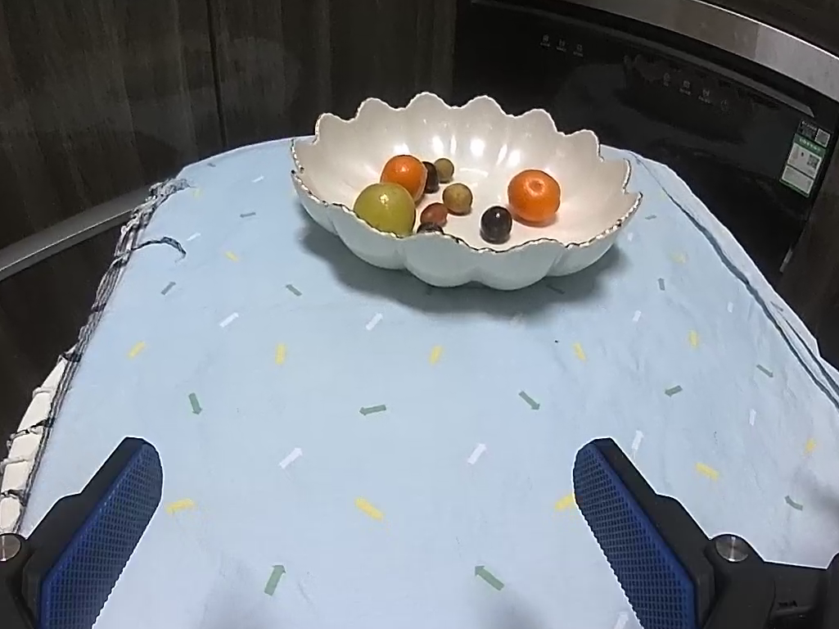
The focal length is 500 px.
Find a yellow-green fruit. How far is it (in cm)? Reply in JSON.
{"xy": [384, 205], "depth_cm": 36.3}
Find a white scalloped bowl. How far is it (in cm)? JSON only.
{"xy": [489, 147], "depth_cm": 48.3}
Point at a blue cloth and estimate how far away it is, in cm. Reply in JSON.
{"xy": [371, 597], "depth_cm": 19.1}
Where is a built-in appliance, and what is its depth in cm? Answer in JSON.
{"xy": [698, 88], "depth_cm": 47.5}
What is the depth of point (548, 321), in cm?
33.1
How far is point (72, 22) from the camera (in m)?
0.412
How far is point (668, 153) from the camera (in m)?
0.555
